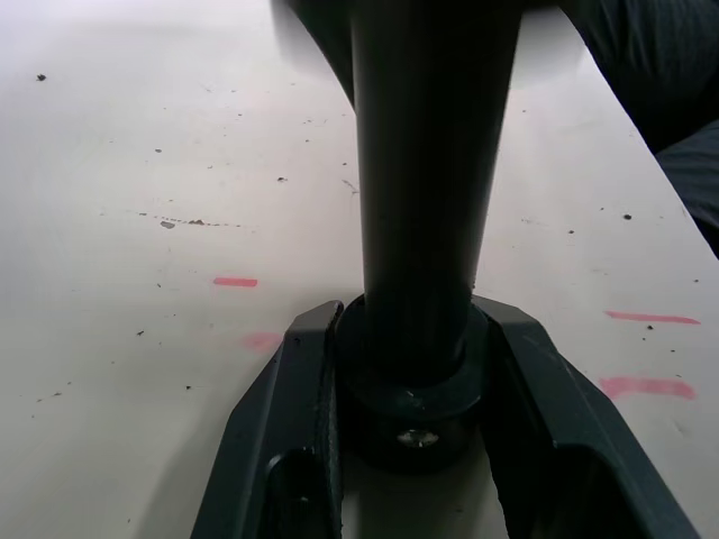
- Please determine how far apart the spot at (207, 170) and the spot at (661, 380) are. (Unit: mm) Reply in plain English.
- distance from the spot at (207, 170) to the spot at (661, 380) is roughly 139 millimeters
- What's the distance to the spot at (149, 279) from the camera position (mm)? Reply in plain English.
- The range from the camera to the spot at (149, 279) is 115 millimeters.
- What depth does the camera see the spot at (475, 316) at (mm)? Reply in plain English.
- The camera sees the spot at (475, 316) at a depth of 79 millimeters.
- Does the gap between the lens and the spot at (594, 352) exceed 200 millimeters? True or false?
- false
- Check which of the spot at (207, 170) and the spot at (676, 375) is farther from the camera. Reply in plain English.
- Between the spot at (207, 170) and the spot at (676, 375), the object deeper in the scene is the spot at (207, 170).
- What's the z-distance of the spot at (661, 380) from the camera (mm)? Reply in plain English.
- The distance from the camera to the spot at (661, 380) is 101 millimeters.
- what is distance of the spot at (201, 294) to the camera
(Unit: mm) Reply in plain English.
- The image puts the spot at (201, 294) at a depth of 112 millimeters.
